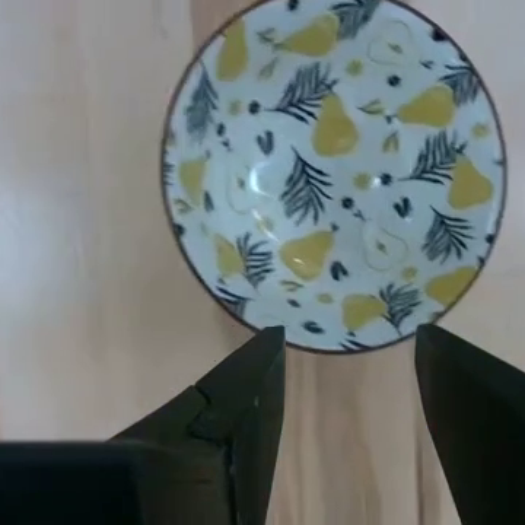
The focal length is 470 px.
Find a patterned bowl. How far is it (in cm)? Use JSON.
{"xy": [336, 172], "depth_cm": 20.1}
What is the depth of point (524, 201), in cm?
23.7
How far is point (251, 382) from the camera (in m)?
0.075
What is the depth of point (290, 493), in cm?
21.2
